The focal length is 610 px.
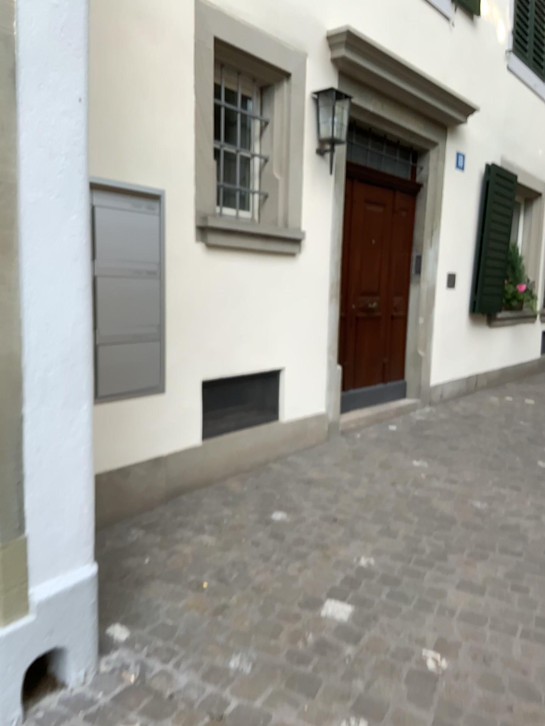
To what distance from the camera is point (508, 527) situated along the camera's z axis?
10.7 ft

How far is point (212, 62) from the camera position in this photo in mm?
3379

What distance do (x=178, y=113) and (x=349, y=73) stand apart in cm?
170

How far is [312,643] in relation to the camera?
214cm

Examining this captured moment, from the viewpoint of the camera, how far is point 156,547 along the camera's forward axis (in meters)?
2.77

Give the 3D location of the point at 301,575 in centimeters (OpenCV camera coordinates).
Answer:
(13, 94, 261)

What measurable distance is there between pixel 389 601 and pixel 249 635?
2.01 ft

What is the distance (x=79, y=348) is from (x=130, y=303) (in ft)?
4.07

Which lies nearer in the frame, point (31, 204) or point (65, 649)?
point (31, 204)

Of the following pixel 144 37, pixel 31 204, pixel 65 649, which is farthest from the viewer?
pixel 144 37

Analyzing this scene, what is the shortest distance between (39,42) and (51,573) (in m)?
1.43

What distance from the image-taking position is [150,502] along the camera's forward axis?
3.17 meters

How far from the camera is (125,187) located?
9.31 ft

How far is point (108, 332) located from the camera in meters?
2.85

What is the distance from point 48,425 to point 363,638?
1.36 m

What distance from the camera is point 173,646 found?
209 centimetres

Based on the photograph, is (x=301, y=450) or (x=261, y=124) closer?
(x=261, y=124)

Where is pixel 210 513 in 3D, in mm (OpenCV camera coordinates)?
(-319, 825, 3174)

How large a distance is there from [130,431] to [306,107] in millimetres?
2371

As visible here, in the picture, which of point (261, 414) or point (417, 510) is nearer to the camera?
point (417, 510)

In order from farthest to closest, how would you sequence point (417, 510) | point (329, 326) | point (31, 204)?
point (329, 326) > point (417, 510) > point (31, 204)

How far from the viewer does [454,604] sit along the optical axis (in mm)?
2455

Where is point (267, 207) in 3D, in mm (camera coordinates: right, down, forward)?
(-28, -937, 3854)
